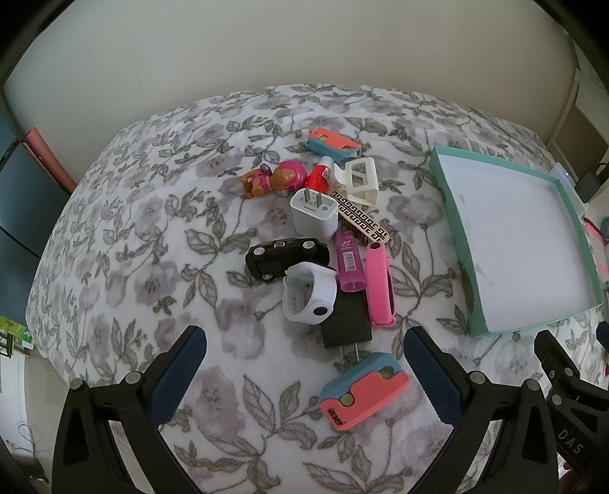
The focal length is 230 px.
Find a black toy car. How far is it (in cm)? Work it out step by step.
Location: (286, 253)
Edges: (247, 268), (325, 246)
Span in pixels = sqrt((325 - 247)^2 + (268 - 246)^2) = 81 px
Physical span: about 7.3 cm
Distance from the camera = focal length * physical span / span in pixels = 230 * 7.3 / 81 = 20.7 cm
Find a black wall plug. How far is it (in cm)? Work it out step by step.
Location: (346, 323)
Edges: (320, 327), (369, 321)
Span in pixels = sqrt((369 - 320)^2 + (327 - 321)^2) = 49 px
Physical span: about 3.8 cm
Distance from the camera = focal length * physical span / span in pixels = 230 * 3.8 / 49 = 17.8 cm
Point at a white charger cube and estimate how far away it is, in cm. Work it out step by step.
Location: (314, 211)
Edges: (290, 206), (338, 223)
Span in pixels = sqrt((338 - 290)^2 + (223 - 206)^2) = 51 px
Physical span: about 4.6 cm
Distance from the camera = focal length * physical span / span in pixels = 230 * 4.6 / 51 = 20.7 cm
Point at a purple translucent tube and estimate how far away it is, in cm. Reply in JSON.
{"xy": [348, 262], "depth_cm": 18.2}
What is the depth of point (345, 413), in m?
0.15
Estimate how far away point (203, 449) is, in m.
0.15
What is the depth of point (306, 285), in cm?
20.6
